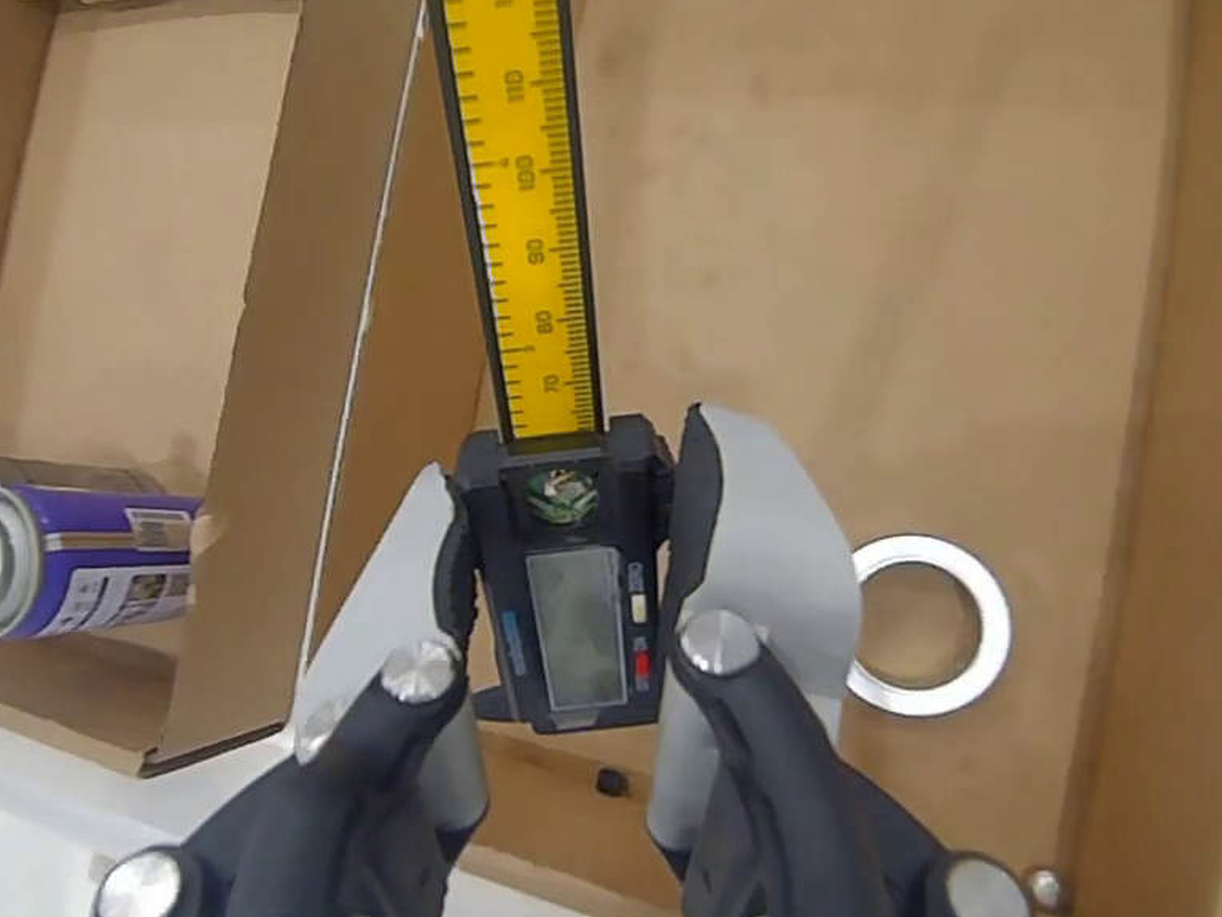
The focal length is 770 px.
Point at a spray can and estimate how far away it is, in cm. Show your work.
Position in the image: (19, 558)
Edges: (39, 486), (39, 636)
Span in pixels = 636 - 486 = 150 px
Real span ≈ 4.3 cm
Depth = focal length · real span / span in pixels = 770 · 4.3 / 150 = 22.1 cm
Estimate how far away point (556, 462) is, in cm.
11.7
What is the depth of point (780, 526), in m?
0.097
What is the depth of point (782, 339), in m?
0.239
